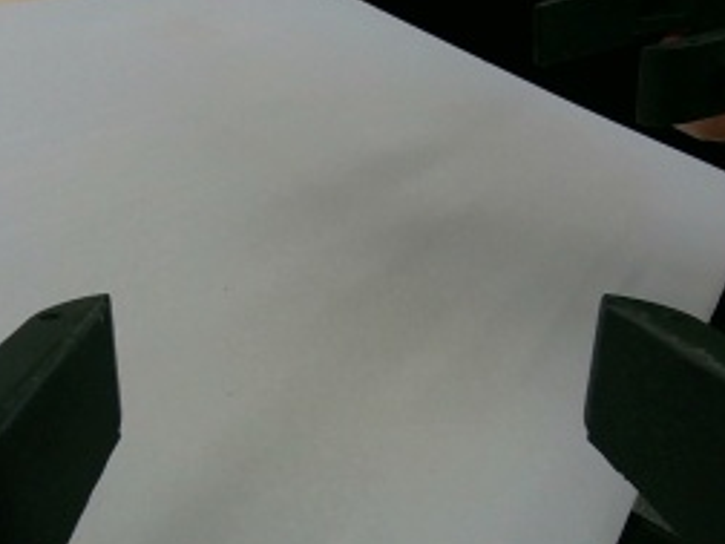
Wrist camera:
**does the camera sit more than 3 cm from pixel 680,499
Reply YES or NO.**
YES.

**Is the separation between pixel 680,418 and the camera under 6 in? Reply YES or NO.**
YES.

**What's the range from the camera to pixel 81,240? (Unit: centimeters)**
About 28 cm.

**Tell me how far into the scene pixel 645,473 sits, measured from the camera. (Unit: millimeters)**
About 87 mm.

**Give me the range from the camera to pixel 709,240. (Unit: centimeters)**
About 44 cm.

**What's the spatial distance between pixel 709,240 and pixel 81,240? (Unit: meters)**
About 0.39 m.

